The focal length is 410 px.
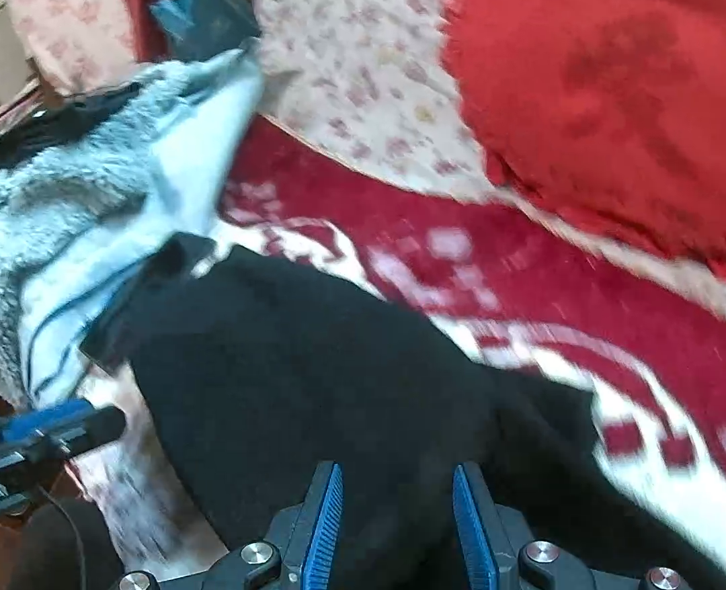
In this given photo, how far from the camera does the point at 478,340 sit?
0.215 meters

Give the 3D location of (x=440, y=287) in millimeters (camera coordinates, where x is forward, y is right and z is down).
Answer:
(253, 48, -5)

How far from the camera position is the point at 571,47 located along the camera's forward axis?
0.251 meters

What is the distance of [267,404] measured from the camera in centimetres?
18.5

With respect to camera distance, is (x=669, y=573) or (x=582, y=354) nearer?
(x=669, y=573)

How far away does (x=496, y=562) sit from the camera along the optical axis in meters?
0.066

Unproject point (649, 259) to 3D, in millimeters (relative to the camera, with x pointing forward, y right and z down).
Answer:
(282, 232, -40)

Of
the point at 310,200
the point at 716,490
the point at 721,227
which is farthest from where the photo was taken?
the point at 310,200

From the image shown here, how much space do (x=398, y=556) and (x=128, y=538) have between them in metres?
0.193

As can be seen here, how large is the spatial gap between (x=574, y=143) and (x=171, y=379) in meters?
0.333

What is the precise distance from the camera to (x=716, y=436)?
13.7 centimetres

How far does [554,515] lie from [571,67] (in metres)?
0.310

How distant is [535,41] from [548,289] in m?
0.210

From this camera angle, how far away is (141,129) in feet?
1.340

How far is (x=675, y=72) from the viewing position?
0.661ft

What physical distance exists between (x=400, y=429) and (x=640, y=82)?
29.3 centimetres

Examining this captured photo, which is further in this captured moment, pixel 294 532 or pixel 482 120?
pixel 482 120

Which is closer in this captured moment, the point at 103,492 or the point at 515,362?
the point at 515,362

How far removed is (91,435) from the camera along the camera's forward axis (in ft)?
0.515

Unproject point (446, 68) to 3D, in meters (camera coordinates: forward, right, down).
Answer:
(0.413, 0.087, -0.260)

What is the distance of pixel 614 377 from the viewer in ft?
0.581

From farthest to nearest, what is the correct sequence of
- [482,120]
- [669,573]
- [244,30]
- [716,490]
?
[244,30] → [482,120] → [716,490] → [669,573]

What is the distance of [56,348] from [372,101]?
0.486 metres
